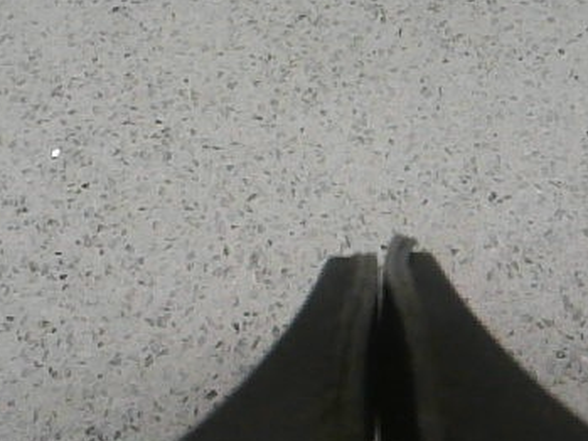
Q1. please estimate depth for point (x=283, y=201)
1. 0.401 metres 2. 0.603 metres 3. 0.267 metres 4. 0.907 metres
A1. 3. 0.267 metres

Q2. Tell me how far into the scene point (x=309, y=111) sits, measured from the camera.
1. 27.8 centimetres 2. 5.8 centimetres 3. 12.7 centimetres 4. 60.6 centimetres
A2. 1. 27.8 centimetres

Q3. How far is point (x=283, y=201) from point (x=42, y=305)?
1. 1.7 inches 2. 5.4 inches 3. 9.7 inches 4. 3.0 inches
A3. 4. 3.0 inches

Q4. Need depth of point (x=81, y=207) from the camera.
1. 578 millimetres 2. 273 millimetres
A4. 2. 273 millimetres

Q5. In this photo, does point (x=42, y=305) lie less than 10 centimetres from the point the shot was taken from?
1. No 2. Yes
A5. 1. No

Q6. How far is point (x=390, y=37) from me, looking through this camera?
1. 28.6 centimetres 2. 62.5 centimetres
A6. 1. 28.6 centimetres

